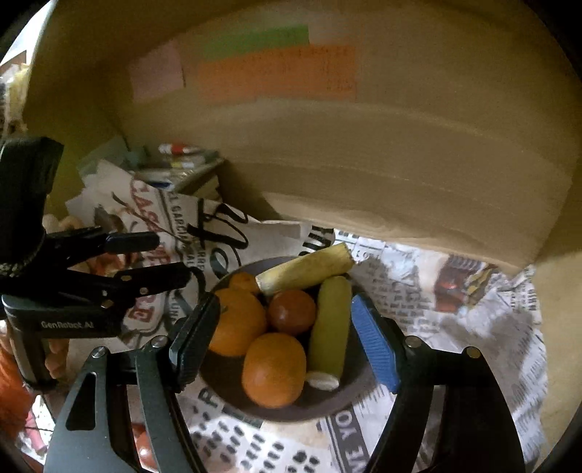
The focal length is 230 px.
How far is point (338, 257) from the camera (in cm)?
23.6
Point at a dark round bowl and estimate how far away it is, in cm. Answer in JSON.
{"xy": [218, 378], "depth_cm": 17.5}
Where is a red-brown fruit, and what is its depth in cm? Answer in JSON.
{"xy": [292, 312], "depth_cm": 19.7}
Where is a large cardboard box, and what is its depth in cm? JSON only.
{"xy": [400, 164], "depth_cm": 21.6}
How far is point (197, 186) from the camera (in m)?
0.281
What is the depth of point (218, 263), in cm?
30.6
